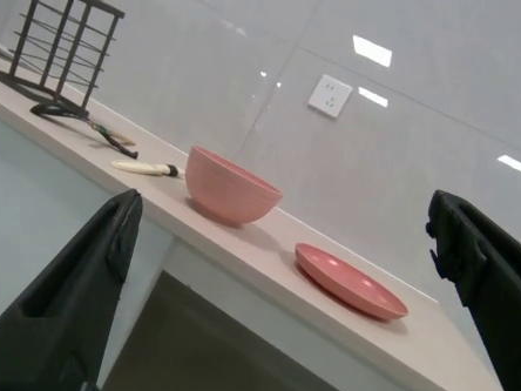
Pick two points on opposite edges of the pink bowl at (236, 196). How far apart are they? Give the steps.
Physical size ~ 12.1 cm
Edge pixels: (186, 172), (267, 212)
Size in pixels = sqrt((267 - 186)**2 + (212 - 172)**2) = 90 px
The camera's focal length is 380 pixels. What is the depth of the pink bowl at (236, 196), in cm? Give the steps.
Depth = focal length * physical size / size in pixels = 380 * 12.1 / 90 = 51.1 cm
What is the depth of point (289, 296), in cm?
38.2
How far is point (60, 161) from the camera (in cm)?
48.9
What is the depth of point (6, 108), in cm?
50.2
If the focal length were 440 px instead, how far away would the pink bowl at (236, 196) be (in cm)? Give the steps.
Depth = focal length * physical size / size in pixels = 440 * 12.1 / 90 = 59.2 cm
